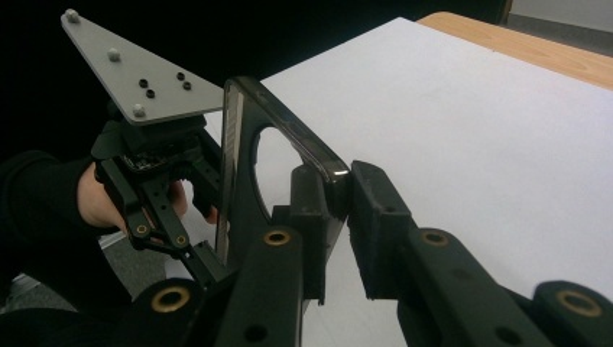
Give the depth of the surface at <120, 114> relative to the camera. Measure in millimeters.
202 mm

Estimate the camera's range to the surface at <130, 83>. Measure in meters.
0.170 m

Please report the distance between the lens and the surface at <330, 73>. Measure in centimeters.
49.5 cm

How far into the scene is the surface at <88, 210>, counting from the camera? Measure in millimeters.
232 mm

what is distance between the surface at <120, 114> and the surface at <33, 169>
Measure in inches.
4.4 in

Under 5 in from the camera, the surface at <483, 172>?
No

